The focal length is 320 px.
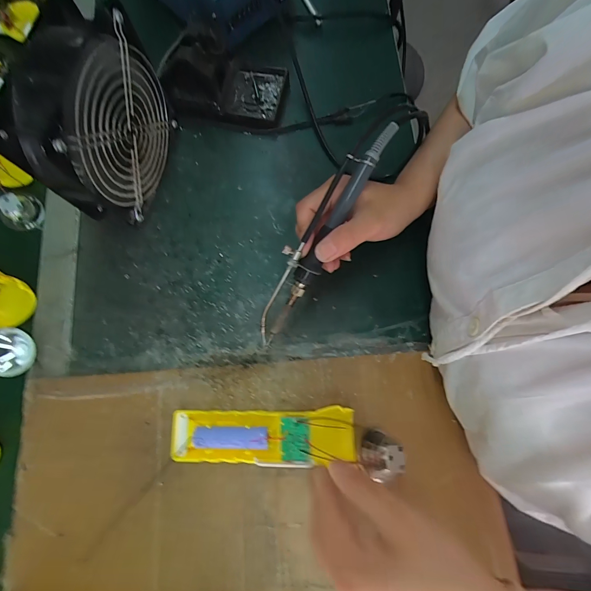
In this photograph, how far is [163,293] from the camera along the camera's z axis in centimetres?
33.6

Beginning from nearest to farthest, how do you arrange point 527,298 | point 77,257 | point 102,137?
point 527,298, point 102,137, point 77,257

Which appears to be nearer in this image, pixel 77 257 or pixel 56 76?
pixel 56 76

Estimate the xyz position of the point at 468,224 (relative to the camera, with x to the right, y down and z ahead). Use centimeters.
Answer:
(12.4, -5.2, 23.9)

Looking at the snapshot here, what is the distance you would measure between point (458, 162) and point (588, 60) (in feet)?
0.31

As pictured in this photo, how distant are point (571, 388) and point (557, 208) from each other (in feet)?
0.32

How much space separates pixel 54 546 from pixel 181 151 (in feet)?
1.30

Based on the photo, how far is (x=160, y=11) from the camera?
35.6 centimetres

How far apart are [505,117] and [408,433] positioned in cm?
26.0

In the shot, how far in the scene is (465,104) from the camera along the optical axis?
291 mm

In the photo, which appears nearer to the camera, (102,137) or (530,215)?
(530,215)

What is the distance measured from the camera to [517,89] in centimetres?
19.6

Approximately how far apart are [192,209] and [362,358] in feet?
0.79

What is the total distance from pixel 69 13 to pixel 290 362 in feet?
1.09

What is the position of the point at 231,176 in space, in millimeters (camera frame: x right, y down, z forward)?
(-73, -133, 356)

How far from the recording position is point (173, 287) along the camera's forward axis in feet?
1.10

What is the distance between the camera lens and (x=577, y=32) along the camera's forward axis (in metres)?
0.16

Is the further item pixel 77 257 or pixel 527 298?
pixel 77 257

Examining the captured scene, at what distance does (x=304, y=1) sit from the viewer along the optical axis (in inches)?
12.64

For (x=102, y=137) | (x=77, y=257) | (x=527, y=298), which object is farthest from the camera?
(x=77, y=257)

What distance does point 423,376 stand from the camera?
31.7cm

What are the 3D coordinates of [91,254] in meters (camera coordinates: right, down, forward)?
(-0.219, -0.044, 0.336)

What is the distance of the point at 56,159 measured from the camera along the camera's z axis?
0.22m
